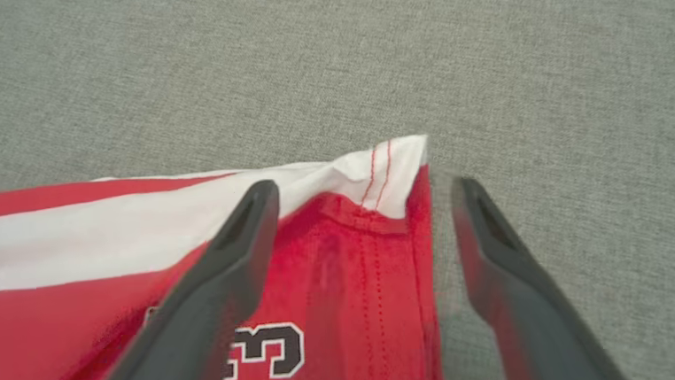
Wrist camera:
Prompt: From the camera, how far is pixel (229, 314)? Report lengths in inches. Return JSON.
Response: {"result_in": 3.1}

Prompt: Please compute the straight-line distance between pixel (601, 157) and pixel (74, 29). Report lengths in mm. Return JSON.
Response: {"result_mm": 267}

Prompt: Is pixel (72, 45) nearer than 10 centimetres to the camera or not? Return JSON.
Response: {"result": false}

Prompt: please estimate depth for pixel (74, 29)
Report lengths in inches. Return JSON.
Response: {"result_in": 9.3}

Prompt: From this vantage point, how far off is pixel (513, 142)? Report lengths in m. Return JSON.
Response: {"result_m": 0.172}

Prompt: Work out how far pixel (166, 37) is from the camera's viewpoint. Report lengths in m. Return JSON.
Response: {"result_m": 0.222}

